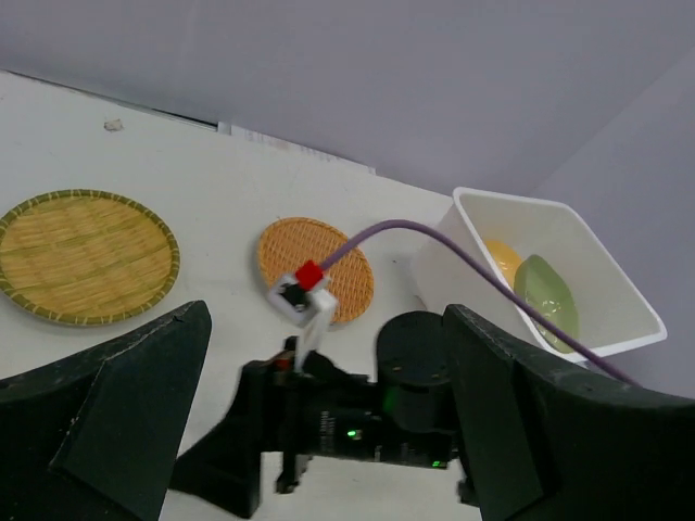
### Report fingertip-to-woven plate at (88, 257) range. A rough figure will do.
409 millimetres

